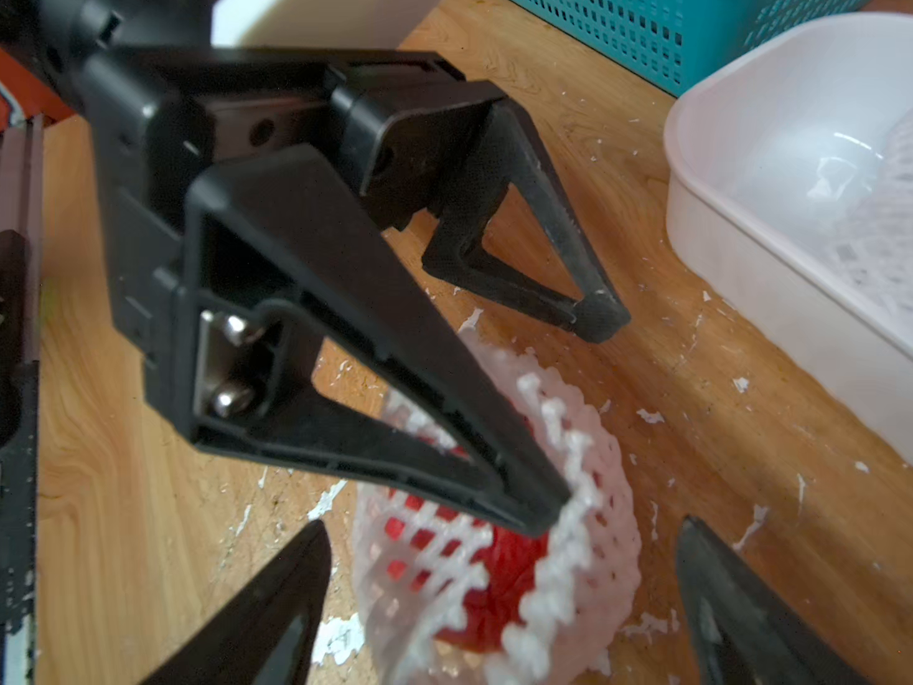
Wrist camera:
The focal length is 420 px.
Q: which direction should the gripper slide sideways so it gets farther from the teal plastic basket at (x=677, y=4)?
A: left
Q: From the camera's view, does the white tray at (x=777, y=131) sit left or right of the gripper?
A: right
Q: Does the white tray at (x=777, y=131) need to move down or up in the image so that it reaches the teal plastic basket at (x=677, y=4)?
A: up
